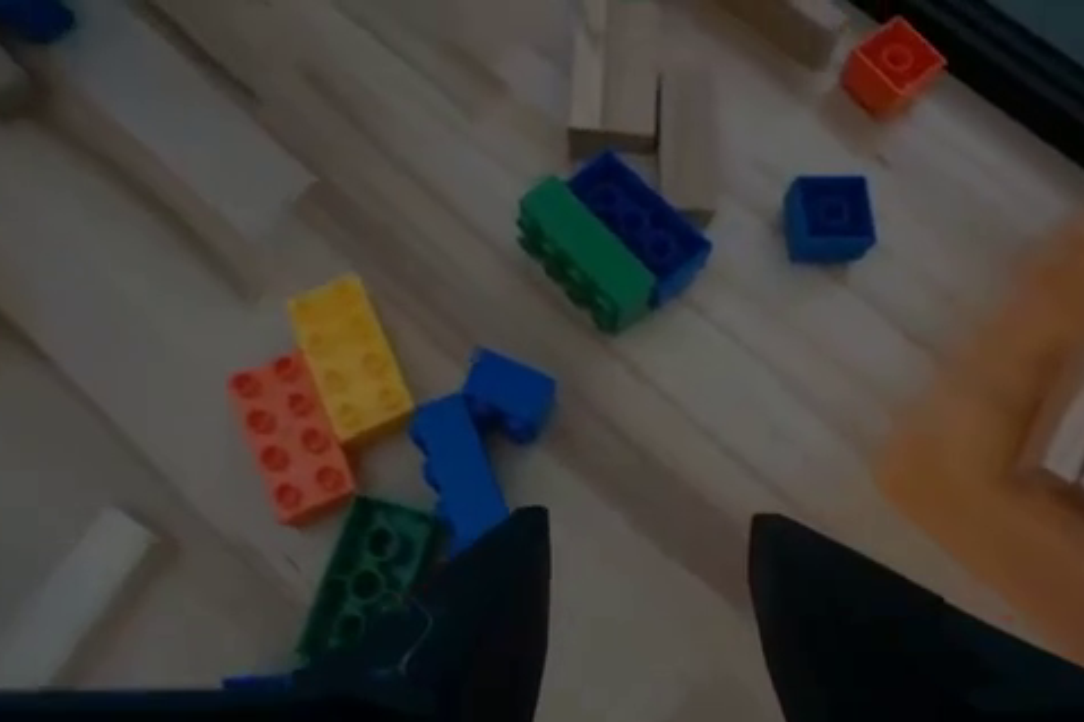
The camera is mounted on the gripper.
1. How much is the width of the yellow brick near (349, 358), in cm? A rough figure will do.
roughly 3 centimeters
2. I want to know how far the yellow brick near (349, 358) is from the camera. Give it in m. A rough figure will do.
0.29 meters, roughly.
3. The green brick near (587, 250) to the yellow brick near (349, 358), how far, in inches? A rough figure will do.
Best guess: 4 inches.
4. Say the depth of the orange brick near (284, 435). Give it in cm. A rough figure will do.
About 28 centimeters.
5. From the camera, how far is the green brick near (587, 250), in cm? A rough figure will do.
Roughly 29 centimeters.
